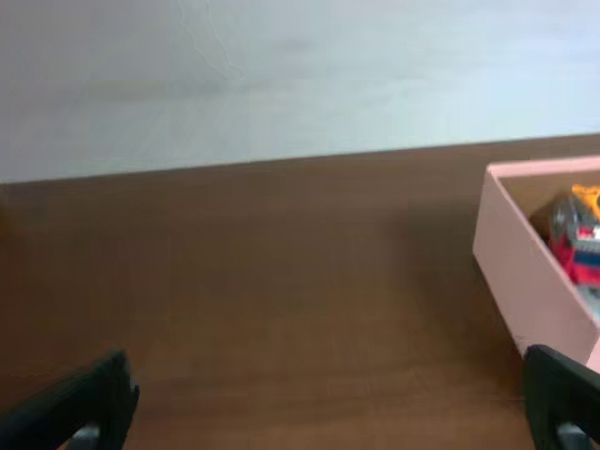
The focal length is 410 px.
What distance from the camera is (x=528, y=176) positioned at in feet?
1.155

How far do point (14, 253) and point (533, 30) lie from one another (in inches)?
28.49

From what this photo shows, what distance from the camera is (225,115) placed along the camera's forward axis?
0.609 metres

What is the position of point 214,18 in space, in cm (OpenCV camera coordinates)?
(-11.0, -26.8, 53.3)

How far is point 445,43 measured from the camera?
20.87 inches

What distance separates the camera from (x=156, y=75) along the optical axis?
0.581m

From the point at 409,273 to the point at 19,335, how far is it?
0.384 metres

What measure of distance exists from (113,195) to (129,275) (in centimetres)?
20.2

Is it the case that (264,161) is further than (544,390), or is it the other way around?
(264,161)

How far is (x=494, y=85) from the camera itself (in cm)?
55.8

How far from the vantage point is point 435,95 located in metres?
0.573

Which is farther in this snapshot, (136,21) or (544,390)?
(136,21)

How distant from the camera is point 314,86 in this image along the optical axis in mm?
577

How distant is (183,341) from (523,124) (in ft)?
1.824

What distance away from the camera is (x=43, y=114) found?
626mm

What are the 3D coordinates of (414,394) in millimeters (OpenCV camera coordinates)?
(86, 128, 299)

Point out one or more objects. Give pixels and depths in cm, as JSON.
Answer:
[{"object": "truck", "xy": [590, 250], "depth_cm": 30.2}, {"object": "pale wall", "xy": [304, 75], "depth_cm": 56.8}, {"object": "container", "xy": [530, 281], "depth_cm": 28.4}]

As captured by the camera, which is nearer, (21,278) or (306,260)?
(306,260)
